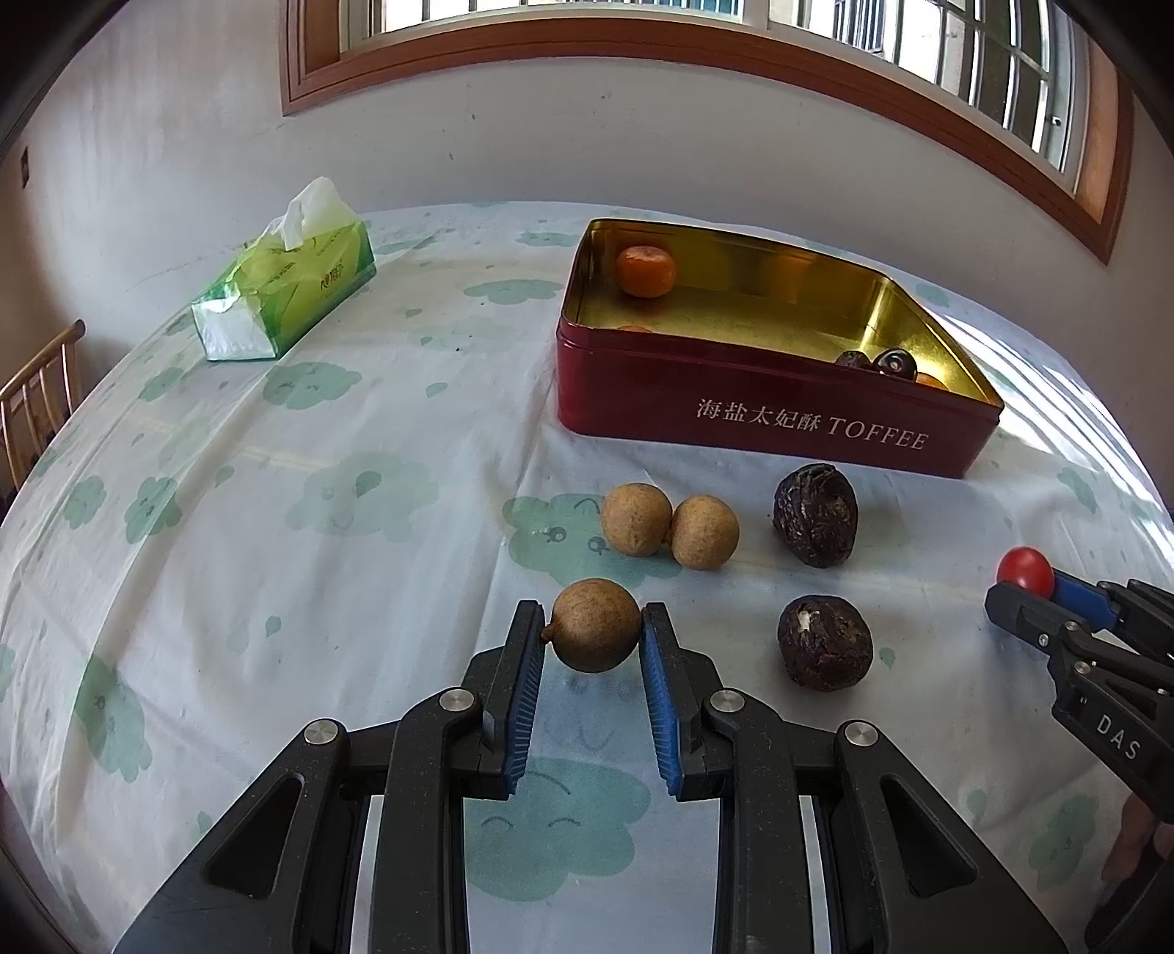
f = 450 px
Operator: The round brown fruit located at (593,630) is how far from the camera, in inches?
Robot: 4.3 inches
Operator: From the camera's point of view, which is nearer: the green tissue pack or the tan longan located at (703,531)?
Robot: The tan longan
Operator: Quick one: is the tan longan located at (703,531) under 0.4 inches wide? True or false?
Robot: False
Operator: I'd like to know the width of the round brown fruit located at (593,630). Measure in inches.
Robot: 1.0 inches
